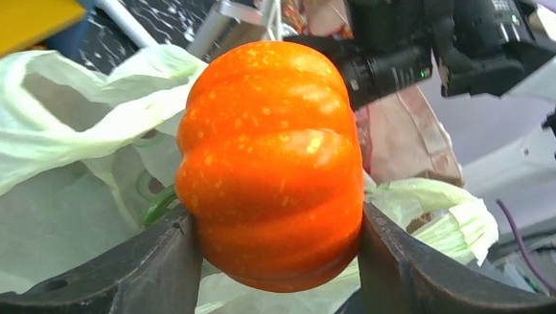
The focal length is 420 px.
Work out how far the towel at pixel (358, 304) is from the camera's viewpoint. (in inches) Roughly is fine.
Towel not visible

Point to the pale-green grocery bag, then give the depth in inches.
(13, 164), 7 inches

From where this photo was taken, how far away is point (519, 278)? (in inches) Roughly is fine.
Around 37 inches

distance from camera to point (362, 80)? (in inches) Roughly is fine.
Around 13 inches

